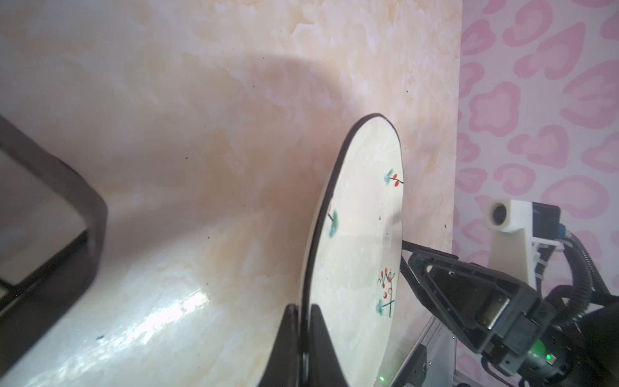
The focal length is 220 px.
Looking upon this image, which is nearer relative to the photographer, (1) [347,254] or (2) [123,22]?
(2) [123,22]

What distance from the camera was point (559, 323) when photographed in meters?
0.19

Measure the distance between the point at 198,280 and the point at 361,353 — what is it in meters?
0.14

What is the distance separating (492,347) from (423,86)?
0.949ft

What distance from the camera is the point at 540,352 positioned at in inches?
7.56

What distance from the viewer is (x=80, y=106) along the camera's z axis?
86 millimetres

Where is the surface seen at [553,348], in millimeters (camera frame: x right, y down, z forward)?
(209, 124, 194)

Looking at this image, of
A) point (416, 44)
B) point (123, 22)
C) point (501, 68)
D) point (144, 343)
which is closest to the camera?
point (123, 22)

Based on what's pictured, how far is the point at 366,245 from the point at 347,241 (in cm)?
3.8

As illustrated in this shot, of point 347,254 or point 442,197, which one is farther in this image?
point 442,197

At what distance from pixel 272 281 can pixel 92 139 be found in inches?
5.16

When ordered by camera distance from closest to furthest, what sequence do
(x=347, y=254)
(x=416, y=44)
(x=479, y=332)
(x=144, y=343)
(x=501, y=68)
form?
(x=144, y=343), (x=347, y=254), (x=479, y=332), (x=416, y=44), (x=501, y=68)

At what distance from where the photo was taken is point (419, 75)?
299 mm

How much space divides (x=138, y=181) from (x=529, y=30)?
1.892 feet

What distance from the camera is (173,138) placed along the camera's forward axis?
0.11m

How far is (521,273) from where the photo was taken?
0.687 ft

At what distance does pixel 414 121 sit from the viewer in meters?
0.30

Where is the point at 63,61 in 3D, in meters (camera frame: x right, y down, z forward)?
(-0.097, -0.049, 0.082)

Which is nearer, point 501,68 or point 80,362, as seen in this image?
point 80,362

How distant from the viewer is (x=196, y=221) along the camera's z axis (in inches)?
4.86

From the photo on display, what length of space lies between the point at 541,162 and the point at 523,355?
0.37m

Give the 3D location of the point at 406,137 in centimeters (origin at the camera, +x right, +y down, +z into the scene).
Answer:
(12.7, -6.9, 29.0)

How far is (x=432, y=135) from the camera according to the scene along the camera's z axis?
348 millimetres
